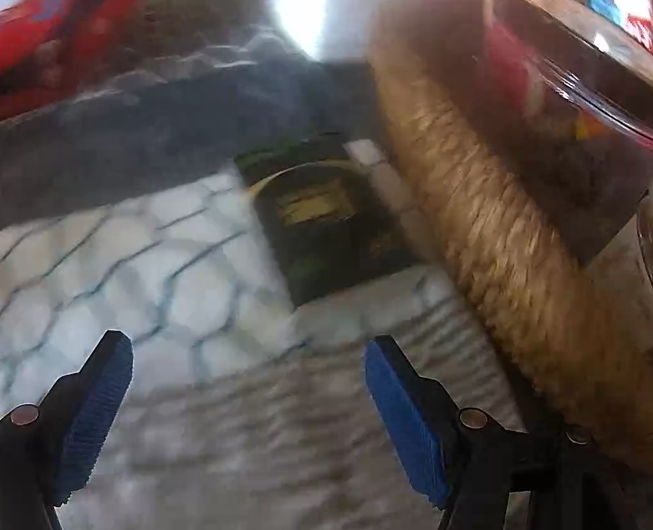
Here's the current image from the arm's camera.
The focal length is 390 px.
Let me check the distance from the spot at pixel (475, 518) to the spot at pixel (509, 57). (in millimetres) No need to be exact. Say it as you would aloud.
One hundred forty-one millimetres
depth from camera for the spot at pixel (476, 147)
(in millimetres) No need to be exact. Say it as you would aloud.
One hundred two millimetres
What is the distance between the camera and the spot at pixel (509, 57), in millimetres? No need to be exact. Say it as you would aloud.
One hundred twenty millimetres
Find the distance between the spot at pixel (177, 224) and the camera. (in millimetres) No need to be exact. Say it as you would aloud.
One hundred sixty-six millimetres
